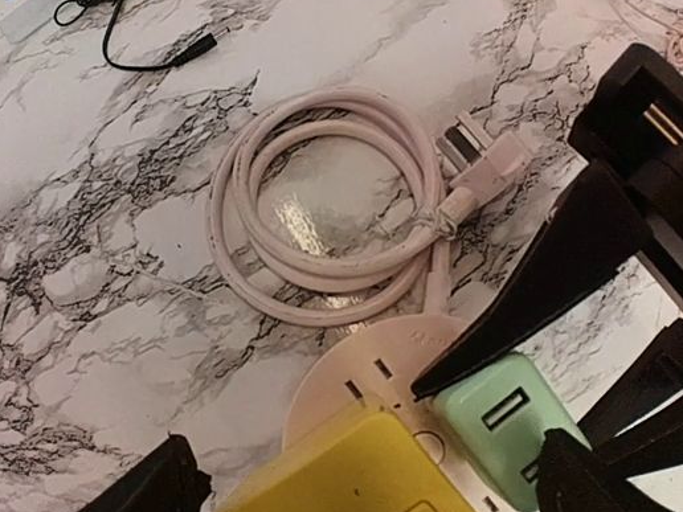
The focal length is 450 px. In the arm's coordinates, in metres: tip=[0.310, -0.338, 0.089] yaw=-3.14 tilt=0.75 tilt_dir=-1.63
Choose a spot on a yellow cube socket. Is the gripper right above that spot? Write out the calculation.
Yellow cube socket: at (359, 479)
Where the gripper would land: (367, 462)
Gap right in the image ≈ -0.002 m
Gap up in the image ≈ -0.003 m
Image right, in the arm's axes = (cos(yaw), sin(yaw)) = (cos(-3.14), sin(-3.14)) = (-1.000, -0.002)
Image up, in the arm's axes = (-sin(yaw), cos(yaw)) = (0.002, -1.000)
Move = gap right * image right + gap up * image up = -0.002 * (-1.000, -0.002) + (-0.003) * (0.002, -1.000) = (0.002, 0.003) m
New position = tip + move = (0.310, -0.338) + (0.002, 0.003) = (0.312, -0.335) m
Length of the move = sqrt(0.002^2 + 0.003^2) = 0.004 m
Lined up (within 0.02 m)? 0.004 < 0.02, so yes
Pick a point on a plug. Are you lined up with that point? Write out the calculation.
Plug: at (500, 412)
Where the gripper would land: (367, 462)
Gap right in the image ≈ 0.032 m
Gap up in the image ≈ 0.010 m
Image right, in the arm's axes = (cos(yaw), sin(yaw)) = (cos(-3.14), sin(-3.14)) = (-1.000, -0.002)
Image up, in the arm's axes = (-sin(yaw), cos(yaw)) = (0.002, -1.000)
Move = gap right * image right + gap up * image up = 0.032 * (-1.000, -0.002) + 0.010 * (0.002, -1.000) = (-0.032, -0.010) m
New position = tip + move = (0.310, -0.338) + (-0.032, -0.010) = (0.278, -0.348) m
Length of the move = sqrt((-0.032)^2 + (-0.010)^2) = 0.034 m
Lined up (within 0.02 m)? 0.034 >= 0.02, so no
